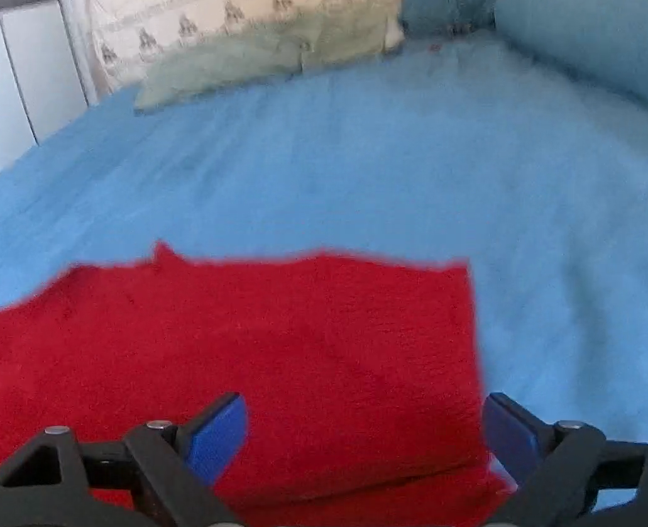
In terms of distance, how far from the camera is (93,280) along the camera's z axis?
0.34 m

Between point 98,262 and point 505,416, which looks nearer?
point 505,416

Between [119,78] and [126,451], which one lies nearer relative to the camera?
[126,451]

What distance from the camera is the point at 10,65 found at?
1227 mm

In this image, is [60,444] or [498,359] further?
[498,359]

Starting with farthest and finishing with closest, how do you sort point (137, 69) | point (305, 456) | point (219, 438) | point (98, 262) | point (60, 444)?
point (137, 69) > point (98, 262) > point (305, 456) > point (219, 438) > point (60, 444)

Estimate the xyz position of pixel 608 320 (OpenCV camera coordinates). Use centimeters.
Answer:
(15.4, 2.8, 22.0)

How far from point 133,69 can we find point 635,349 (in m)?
1.45

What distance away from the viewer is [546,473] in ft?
0.22

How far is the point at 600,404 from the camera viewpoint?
0.18m

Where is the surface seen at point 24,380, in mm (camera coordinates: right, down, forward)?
(-191, 68, 246)

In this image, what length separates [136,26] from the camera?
1.22 m

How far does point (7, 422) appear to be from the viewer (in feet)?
0.71

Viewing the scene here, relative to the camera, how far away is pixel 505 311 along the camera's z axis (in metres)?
0.25

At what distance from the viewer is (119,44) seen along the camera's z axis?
1237 millimetres

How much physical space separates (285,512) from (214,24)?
1.37 meters

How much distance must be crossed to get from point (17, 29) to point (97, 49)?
15.01 inches

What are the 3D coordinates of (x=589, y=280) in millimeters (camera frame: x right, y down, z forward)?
(160, 8, 251)

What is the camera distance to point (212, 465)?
103 mm

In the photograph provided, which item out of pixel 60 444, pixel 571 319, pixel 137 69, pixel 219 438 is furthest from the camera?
pixel 137 69

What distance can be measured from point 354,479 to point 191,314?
0.518 feet
